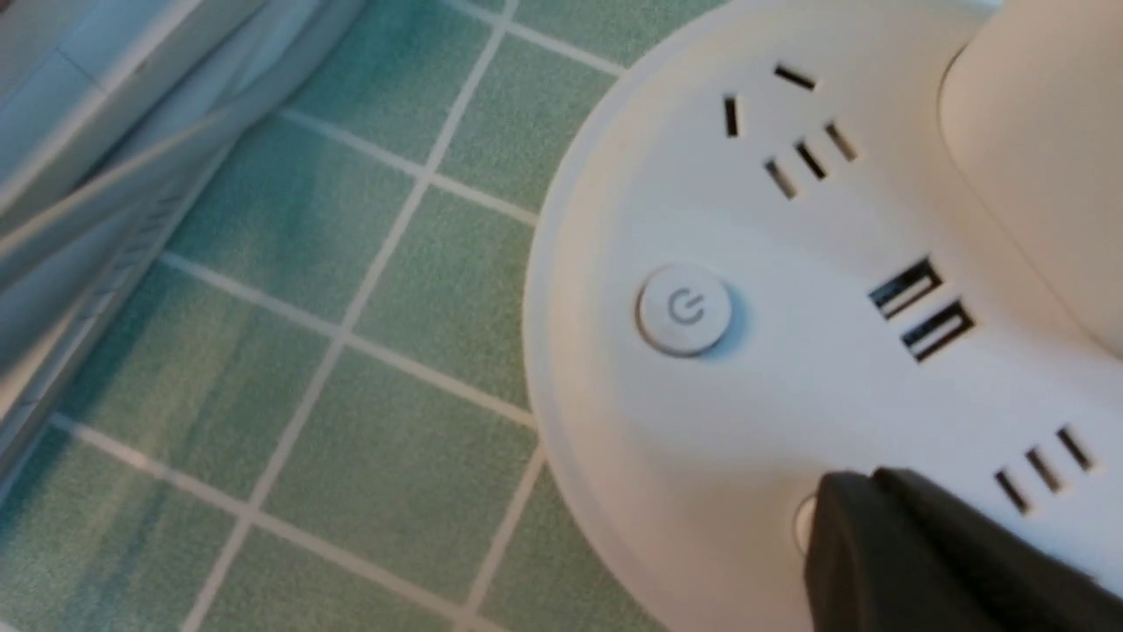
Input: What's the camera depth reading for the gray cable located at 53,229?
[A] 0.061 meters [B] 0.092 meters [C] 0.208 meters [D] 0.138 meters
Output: [D]
